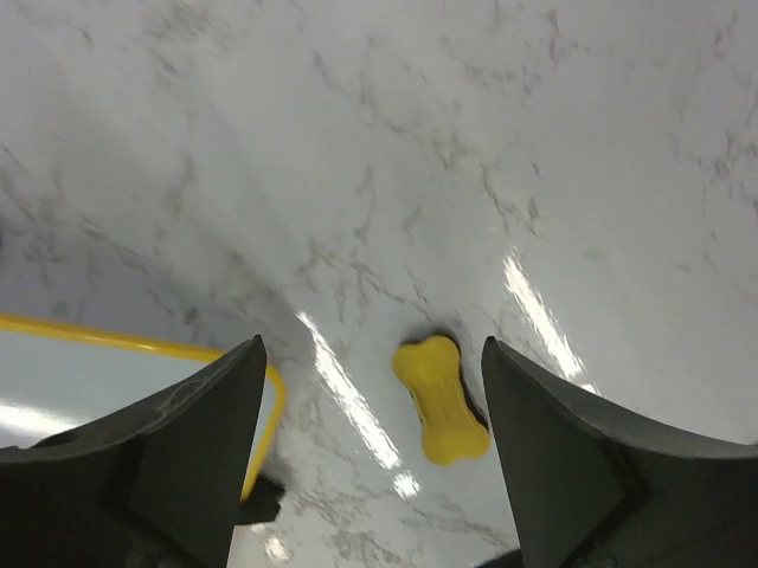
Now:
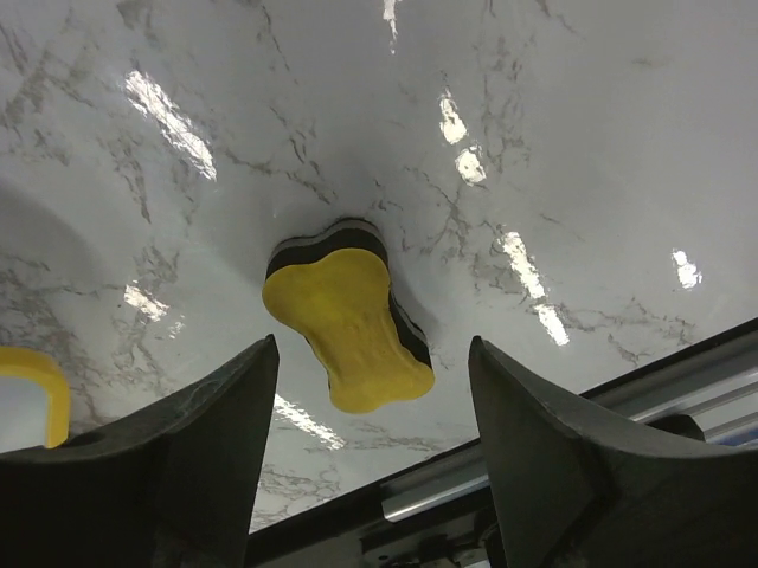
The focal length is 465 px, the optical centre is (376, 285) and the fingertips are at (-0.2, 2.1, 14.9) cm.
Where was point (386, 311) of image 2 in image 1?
[458, 379]
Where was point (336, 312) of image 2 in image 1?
[430, 377]
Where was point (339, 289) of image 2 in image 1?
[432, 361]
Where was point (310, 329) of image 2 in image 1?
[414, 388]
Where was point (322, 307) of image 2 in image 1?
[422, 373]
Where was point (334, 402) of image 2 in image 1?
[424, 451]
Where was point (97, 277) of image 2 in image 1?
[309, 352]
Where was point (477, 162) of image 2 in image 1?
[510, 303]
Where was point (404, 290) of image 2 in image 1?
[471, 376]
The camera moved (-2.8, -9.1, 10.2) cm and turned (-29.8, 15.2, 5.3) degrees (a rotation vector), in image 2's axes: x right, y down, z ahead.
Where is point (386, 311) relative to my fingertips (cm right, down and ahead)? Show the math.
Same point in image 1: (458, 379)
Lens distortion: small
Corrected for the turn = (458, 379) rotated by (29.8, -15.2, -5.3) degrees = (328, 127)
Shift in y = 127 - 311 = -184 px
Pixels from centre = 127 - 285 = -158 px
Depth = (focal length · move down - pixels from centre · move ahead) / shift = (465 · (-9.1) - (-158) · 10.2) / (-184) = (-4231.5 - (-1611.6)) / (-184) = -2619.9 / (-184) = 14.2 cm
Right of the camera = (x - centre x) · depth / focal length = (386 - 376) · 14.2 / 465 = 0.3 cm
Down from the camera = (y - centre y) · depth / focal length = (311 - 285) · 14.2 / 465 = 0.8 cm
Offset = (right, down, depth) - fingertips = (0.3, 0.8, 14.2) - (-0.2, 2.1, 14.9) = (0.5, -1.3, -0.7) cm
Between the fingers? maybe
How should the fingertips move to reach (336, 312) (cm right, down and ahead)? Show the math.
Same point in image 1: (430, 377)
Lens distortion: small
Corrected for the turn = (430, 377) rotated by (29.8, -15.2, -5.3) degrees = (300, 127)
Shift in y = 127 - 312 = -185 px
Pixels from centre = 127 - 285 = -158 px
Depth = (focal length · move down - pixels from centre · move ahead) / shift = (465 · (-9.1) - (-158) · 10.2) / (-185) = (-4231.5 - (-1611.6)) / (-185) = -2619.9 / (-185) = 14.2 cm
Right of the camera = (x - centre x) · depth / focal length = (336 - 376) · 14.2 / 465 = -1.2 cm
Down from the camera = (y - centre y) · depth / focal length = (312 - 285) · 14.2 / 465 = 0.8 cm
Offset = (right, down, depth) - fingertips = (-1.2, 0.8, 14.2) - (-0.2, 2.1, 14.9) = (-1.0, -1.3, -0.7) cm
Between the fingers? maybe
